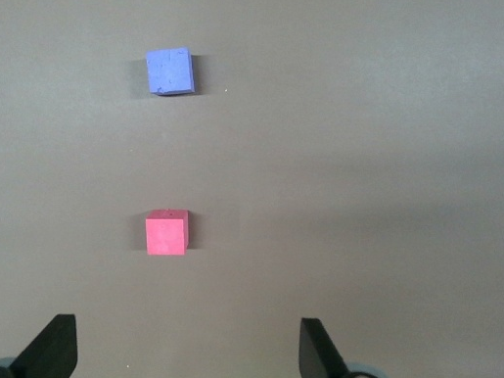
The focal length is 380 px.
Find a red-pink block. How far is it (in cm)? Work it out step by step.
Pixel: (166, 225)
Edges: (146, 232), (187, 232)
Size in pixels = 187 - 146 = 41 px
Physical size ≈ 6.5 cm
Depth = focal length × physical size / size in pixels = 380 × 6.5 / 41 = 60.2 cm
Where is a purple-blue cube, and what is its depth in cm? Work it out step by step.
Pixel: (168, 65)
Edges: (147, 74), (192, 69)
Size in pixels = √((192 - 147)² + (74 - 69)²) = 45 px
Physical size ≈ 6.5 cm
Depth = focal length × physical size / size in pixels = 380 × 6.5 / 45 = 54.9 cm
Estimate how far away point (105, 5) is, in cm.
58.9
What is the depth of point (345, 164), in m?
0.62
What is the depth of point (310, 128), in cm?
61.2
